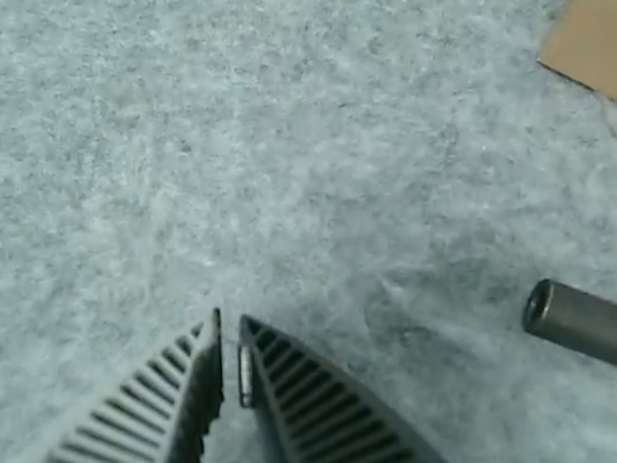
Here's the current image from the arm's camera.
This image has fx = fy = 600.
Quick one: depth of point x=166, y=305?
Depth: 0.178 meters.
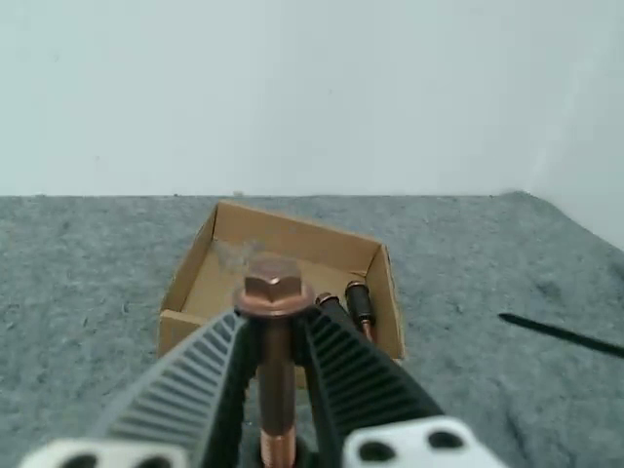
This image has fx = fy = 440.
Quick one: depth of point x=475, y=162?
Depth: 0.740 meters.
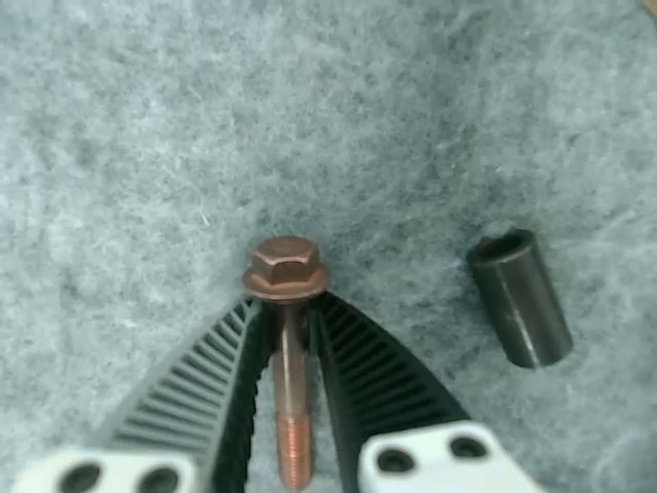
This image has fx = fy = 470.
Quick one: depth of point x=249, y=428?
Depth: 0.102 meters.
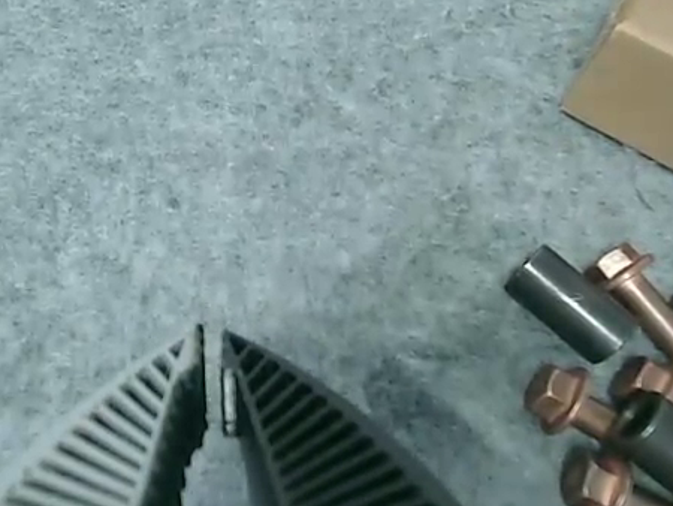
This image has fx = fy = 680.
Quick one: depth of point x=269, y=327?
Depth: 0.184 meters.
